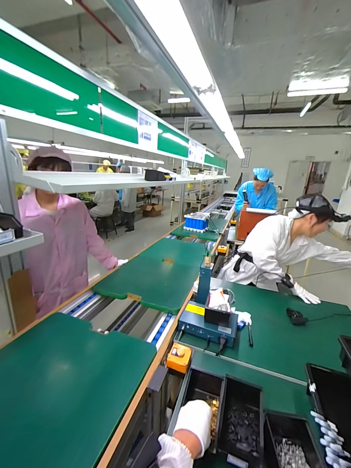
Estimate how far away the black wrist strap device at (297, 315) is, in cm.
97.7
